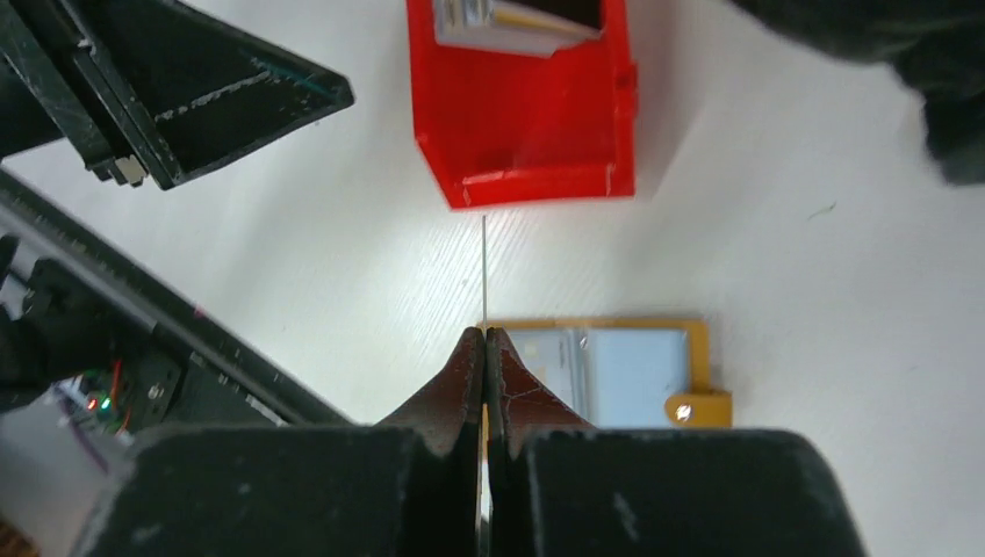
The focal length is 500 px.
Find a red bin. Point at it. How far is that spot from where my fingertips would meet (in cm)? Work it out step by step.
Where the fingertips would meet: at (484, 337), depth ≈ 15.0 cm
Red bin: at (524, 118), depth ≈ 34.1 cm
Ahead = object depth - fingertip depth = 34.1 - 15.0 = 19.1 cm
Right of the fingertips ≈ 2.5 cm
Down from the fingertips ≈ -12.7 cm
Distance = √(ahead² + right² + down²) = √(19.1² + 2.5² + (-12.7)²) = 23.1 cm
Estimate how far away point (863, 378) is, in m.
0.300
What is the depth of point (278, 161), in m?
0.406
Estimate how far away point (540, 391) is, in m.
0.094
